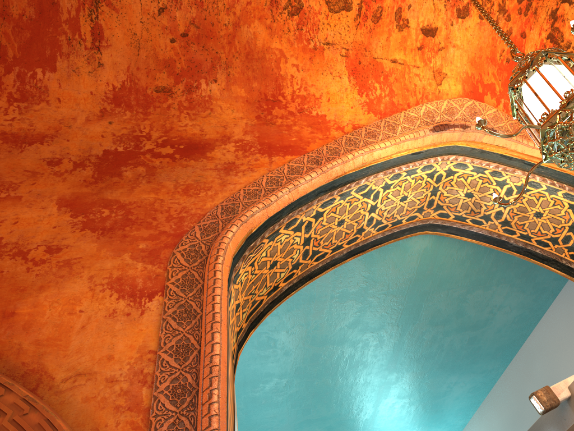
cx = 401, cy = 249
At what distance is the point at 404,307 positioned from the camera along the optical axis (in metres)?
5.89

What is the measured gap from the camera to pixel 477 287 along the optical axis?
5.95 metres

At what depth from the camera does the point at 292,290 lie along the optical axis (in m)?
3.98

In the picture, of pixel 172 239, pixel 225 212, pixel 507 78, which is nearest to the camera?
pixel 172 239

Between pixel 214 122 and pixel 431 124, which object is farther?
pixel 431 124

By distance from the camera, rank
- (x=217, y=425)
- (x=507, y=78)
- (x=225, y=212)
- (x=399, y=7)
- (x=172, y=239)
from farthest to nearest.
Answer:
1. (x=507, y=78)
2. (x=399, y=7)
3. (x=225, y=212)
4. (x=172, y=239)
5. (x=217, y=425)

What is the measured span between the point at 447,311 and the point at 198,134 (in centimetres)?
385

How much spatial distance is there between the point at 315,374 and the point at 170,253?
4.27m

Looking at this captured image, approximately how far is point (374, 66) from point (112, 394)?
120 inches

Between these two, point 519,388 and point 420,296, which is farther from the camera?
point 519,388

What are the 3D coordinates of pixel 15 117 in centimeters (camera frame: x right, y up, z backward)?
(-252, 86, -309)

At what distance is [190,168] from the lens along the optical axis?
3147 mm

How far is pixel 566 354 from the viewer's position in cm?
644

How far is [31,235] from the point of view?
254 centimetres

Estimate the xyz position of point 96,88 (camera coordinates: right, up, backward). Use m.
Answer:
(-2.14, 1.12, -3.31)

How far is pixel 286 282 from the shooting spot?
3796 millimetres

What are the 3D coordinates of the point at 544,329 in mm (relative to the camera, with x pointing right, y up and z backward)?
(2080, -1146, -6904)

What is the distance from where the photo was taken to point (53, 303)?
7.53 ft

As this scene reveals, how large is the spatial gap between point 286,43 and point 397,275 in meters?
2.66

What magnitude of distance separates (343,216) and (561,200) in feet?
6.50

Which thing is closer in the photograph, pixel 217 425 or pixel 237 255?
pixel 217 425

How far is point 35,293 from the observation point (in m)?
2.32

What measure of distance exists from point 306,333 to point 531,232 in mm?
2903
